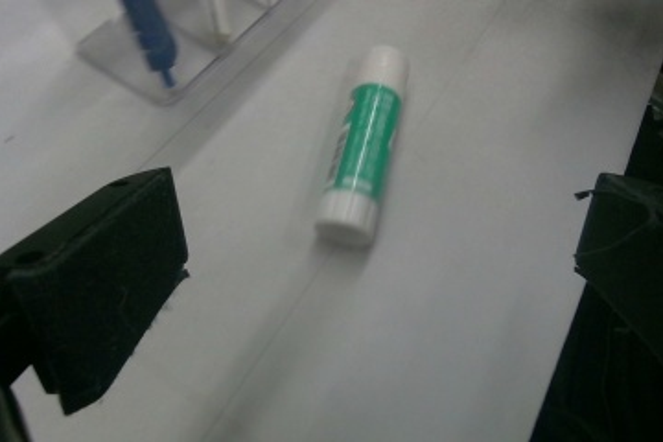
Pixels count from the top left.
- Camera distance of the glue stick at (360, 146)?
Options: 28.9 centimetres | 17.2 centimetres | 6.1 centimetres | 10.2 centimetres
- 17.2 centimetres
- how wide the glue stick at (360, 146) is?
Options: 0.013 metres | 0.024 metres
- 0.024 metres
